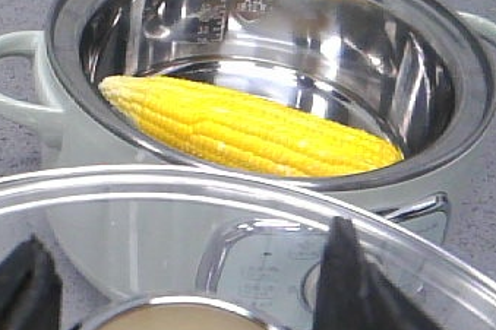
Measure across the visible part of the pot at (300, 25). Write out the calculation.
Real size ≈ 22.1 cm
Opposite edges: (46, 29), (491, 116)
Size in pixels = √((491 − 46)² + (116 − 29)²) = 453 px
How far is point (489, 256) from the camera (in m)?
0.461
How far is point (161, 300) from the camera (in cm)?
10.7
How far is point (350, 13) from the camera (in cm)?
45.8
